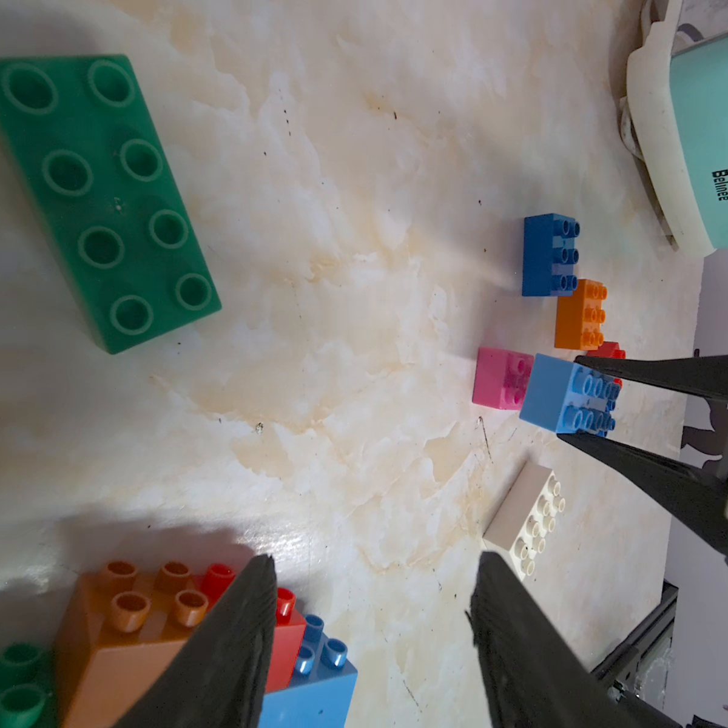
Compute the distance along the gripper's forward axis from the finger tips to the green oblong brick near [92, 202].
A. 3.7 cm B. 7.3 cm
A. 3.7 cm
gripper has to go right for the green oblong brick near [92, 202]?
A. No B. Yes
A. No
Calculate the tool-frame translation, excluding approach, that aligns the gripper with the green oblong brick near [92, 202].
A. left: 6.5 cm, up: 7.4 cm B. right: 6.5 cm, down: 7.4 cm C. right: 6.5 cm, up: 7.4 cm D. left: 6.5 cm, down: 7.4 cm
A. left: 6.5 cm, up: 7.4 cm
